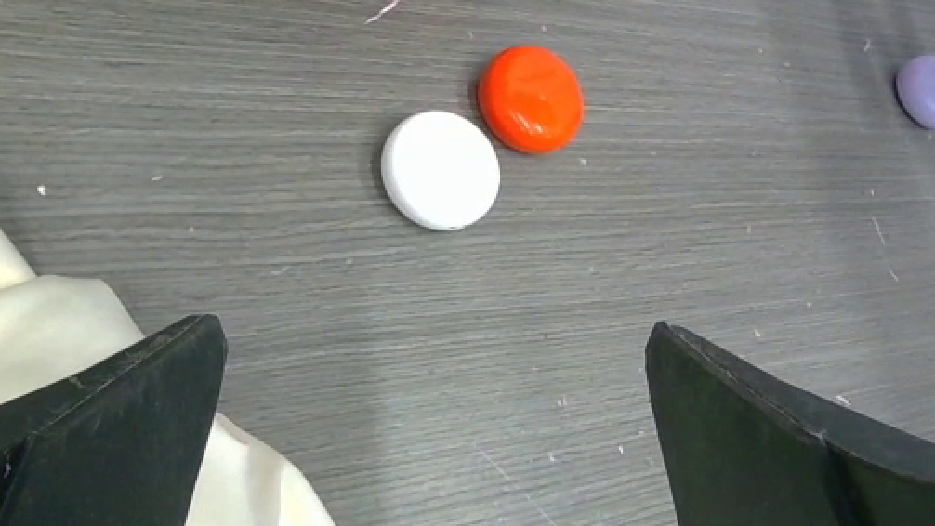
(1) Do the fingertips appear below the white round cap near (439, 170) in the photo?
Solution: yes
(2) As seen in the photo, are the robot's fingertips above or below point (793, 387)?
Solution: above
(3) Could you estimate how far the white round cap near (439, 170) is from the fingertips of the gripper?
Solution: 144 millimeters
